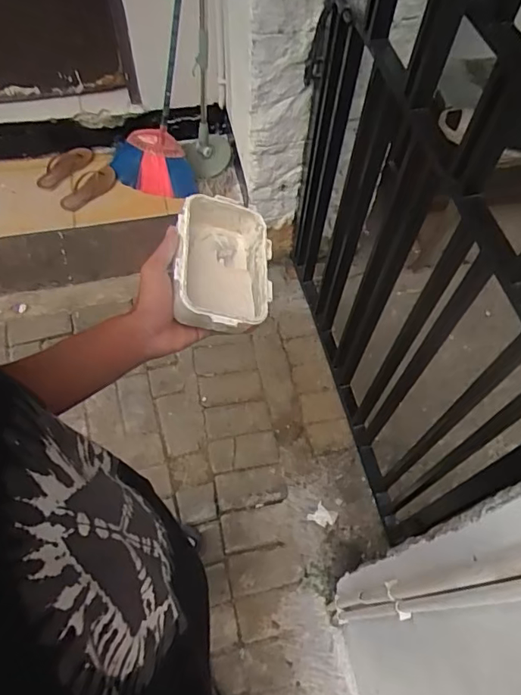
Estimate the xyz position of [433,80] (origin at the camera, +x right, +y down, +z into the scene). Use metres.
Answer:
(0.281, -0.434, 0.829)

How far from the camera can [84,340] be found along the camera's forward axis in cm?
50.2

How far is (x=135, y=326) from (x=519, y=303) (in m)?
0.514

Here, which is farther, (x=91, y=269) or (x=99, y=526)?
(x=91, y=269)

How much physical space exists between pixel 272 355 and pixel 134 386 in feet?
1.553

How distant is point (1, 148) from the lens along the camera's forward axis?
1.724 metres

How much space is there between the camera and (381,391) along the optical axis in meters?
1.329

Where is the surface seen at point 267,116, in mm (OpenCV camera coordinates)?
(19, -614, 1354)

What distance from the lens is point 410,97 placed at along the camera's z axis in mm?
879

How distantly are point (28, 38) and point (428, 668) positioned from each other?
6.399 ft

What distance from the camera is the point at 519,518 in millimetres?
447

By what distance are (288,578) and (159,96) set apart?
1538 millimetres

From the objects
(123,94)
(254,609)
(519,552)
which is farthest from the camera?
(123,94)

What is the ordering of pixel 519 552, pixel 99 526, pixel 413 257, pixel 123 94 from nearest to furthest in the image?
pixel 99 526 → pixel 519 552 → pixel 123 94 → pixel 413 257

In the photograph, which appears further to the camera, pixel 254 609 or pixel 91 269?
pixel 91 269

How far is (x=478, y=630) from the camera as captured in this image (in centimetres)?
56.0

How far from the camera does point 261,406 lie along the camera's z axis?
1681mm

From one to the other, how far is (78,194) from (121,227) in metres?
0.190

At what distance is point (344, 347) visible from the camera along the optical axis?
1.483 metres

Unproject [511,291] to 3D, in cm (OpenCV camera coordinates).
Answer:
(34.6, -7.7, 70.3)

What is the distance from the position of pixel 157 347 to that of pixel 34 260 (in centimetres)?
142.2

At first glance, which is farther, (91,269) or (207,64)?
(91,269)

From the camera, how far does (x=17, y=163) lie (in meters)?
1.750
